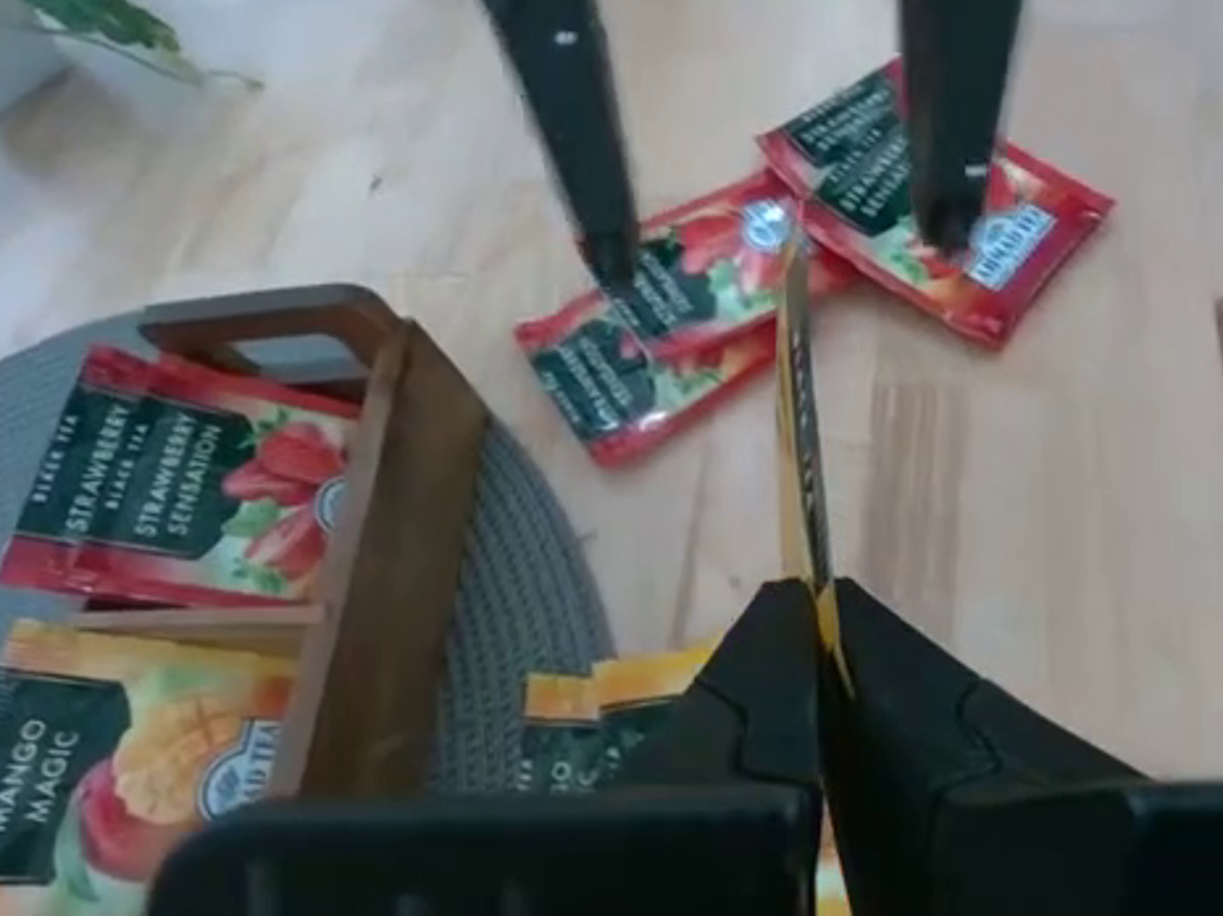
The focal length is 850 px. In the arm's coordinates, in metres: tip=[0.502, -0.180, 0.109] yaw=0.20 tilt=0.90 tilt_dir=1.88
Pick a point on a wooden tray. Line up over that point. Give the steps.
Wooden tray: pixel (364, 638)
Where the gripper would land: (830, 765)
Error right in the image ≈ -0.107 m
Error up in the image ≈ 0.027 m
Image right, in the arm's axes = (cos(yaw), sin(yaw)) = (cos(0.20), sin(0.20)) = (0.980, 0.199)
Image up, in the arm's axes = (-sin(yaw), cos(yaw)) = (-0.199, 0.980)
Move = error right · image right + error up · image up = -0.107 · (0.980, 0.199) + 0.027 · (-0.199, 0.980) = (-0.110, 0.005) m
Goal = tip + move = (0.502, -0.180) + (-0.110, 0.005) = (0.392, -0.175) m
Length of the move = √((-0.110)² + 0.005²) = 0.110 m
Already lined up (within 0.02 m)? 0.110 ≥ 0.02, so no
